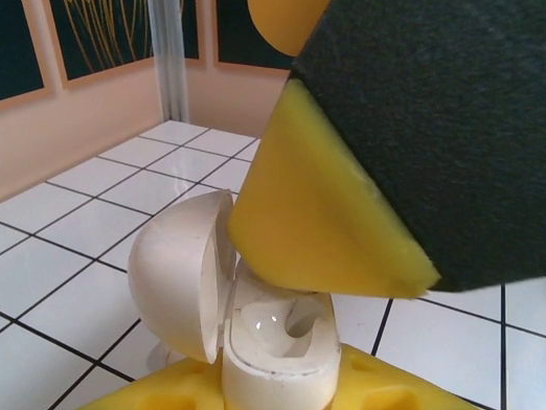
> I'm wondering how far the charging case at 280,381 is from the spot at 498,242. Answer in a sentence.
The spot at 498,242 and the charging case at 280,381 sit about 3.6 cm from each other.
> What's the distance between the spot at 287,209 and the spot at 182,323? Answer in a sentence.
The Euclidean distance from the spot at 287,209 to the spot at 182,323 measures 2.4 cm.
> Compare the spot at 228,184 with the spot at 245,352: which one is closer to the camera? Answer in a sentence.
Of the two, the spot at 228,184 and the spot at 245,352, the one nearest the camera is the spot at 245,352.
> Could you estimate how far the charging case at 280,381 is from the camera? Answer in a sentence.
Measured from the camera, the charging case at 280,381 is 6.1 cm away.
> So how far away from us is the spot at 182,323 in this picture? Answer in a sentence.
In this image, the depth of the spot at 182,323 is roughly 6.3 cm.
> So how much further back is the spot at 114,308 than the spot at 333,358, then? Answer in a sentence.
Relative to the spot at 333,358, the spot at 114,308 is further back by 31.6 cm.
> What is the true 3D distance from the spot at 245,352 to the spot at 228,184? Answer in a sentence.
The vector from the spot at 245,352 to the spot at 228,184 has a length of 53.8 cm.
